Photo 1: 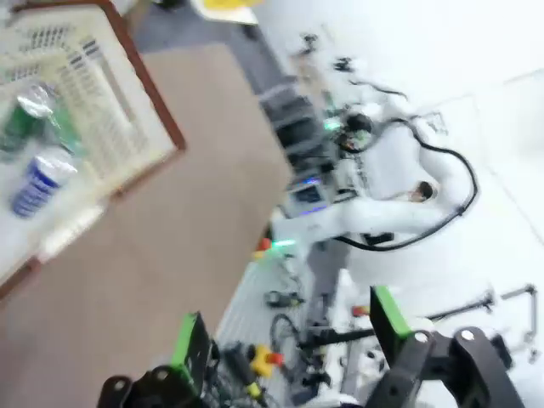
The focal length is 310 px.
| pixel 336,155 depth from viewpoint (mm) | 2679 |
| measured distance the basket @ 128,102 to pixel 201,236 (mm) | 344 |
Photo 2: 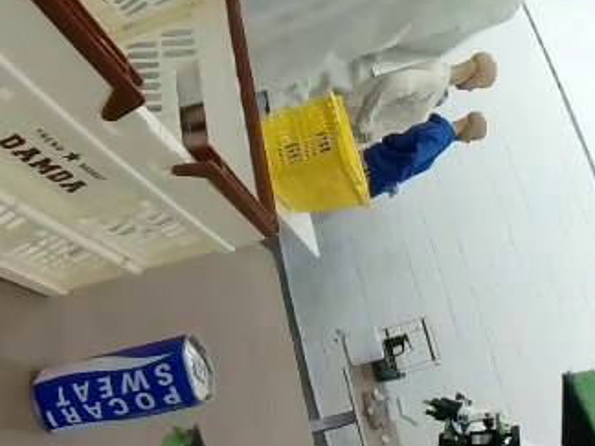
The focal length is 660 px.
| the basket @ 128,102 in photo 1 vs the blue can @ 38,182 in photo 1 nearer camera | blue can |
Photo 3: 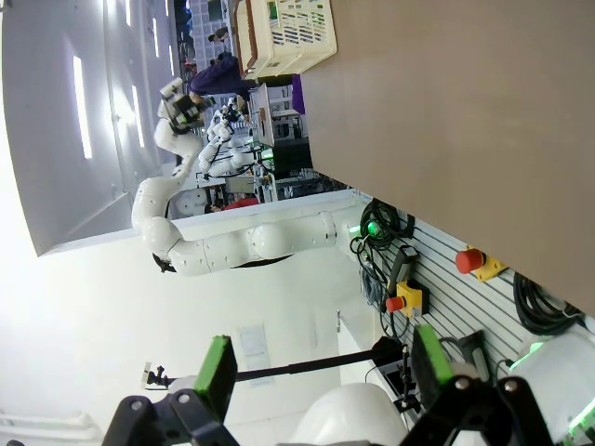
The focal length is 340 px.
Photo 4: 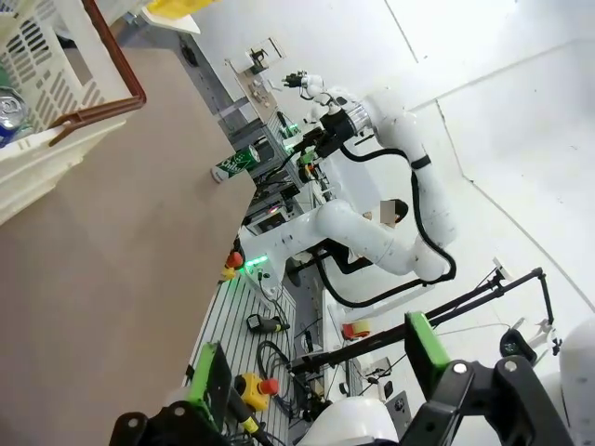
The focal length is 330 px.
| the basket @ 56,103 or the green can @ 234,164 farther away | green can |
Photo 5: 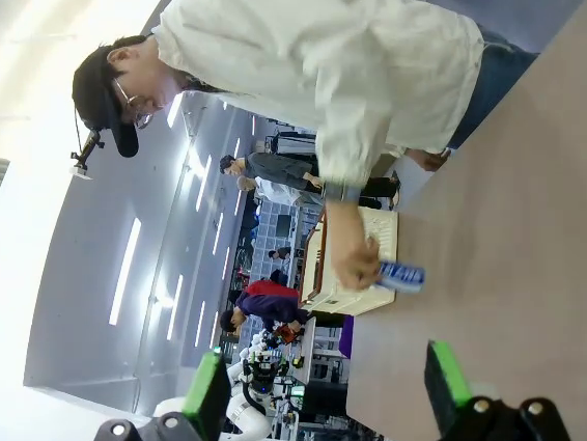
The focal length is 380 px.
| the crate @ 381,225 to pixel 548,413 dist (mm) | 987 |
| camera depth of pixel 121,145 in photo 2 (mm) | 327 |
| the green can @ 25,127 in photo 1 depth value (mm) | 267 |
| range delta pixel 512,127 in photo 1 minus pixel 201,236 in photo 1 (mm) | 2516 |
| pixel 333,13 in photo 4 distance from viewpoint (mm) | 3211 |
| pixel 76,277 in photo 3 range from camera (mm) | 1452 |
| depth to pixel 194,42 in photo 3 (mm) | 4805 |
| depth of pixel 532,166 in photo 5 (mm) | 462 |
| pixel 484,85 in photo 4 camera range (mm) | 3430 |
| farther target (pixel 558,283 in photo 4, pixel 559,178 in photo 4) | pixel 559,178 in photo 4 |
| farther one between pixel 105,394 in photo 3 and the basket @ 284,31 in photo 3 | pixel 105,394 in photo 3 |
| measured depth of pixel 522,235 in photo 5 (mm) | 475 |
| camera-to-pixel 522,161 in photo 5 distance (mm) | 493 |
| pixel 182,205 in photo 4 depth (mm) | 667 |
